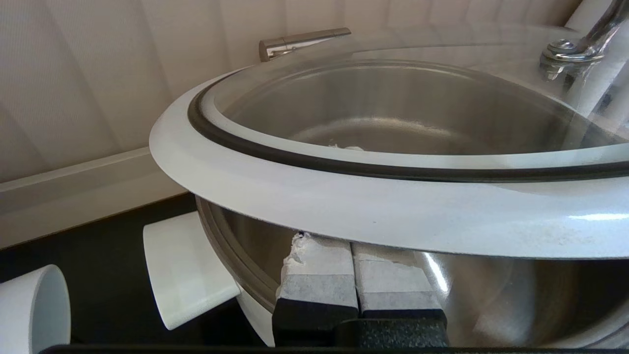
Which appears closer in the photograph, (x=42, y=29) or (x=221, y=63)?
(x=42, y=29)

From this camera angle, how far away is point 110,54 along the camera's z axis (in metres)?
0.350

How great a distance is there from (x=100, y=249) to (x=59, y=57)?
0.207 metres

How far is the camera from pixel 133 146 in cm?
41.8

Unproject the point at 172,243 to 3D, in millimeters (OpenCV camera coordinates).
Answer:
(-93, 40, 207)

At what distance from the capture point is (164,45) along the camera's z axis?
1.202ft

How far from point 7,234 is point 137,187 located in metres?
0.136

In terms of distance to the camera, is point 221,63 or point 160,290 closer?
point 160,290

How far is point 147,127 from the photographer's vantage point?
0.412m

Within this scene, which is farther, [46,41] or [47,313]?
[46,41]

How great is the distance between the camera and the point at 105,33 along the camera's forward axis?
1.106 ft

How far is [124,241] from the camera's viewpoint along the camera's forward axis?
339 mm

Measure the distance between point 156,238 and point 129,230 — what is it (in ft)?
0.568

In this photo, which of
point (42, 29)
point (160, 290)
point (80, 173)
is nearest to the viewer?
point (160, 290)

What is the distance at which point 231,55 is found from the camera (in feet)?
1.319

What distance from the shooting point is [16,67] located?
1.063 feet

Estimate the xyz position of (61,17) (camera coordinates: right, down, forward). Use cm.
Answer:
(-25.2, -16.3, 31.4)

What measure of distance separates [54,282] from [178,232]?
0.082 meters

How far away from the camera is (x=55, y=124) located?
1.205 feet

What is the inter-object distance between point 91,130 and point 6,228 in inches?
5.49

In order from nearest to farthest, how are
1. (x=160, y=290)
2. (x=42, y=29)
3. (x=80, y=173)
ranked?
(x=160, y=290) → (x=42, y=29) → (x=80, y=173)

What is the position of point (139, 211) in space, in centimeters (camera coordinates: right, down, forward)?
(-20.5, 3.5, 37.1)

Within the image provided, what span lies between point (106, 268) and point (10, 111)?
0.207 m
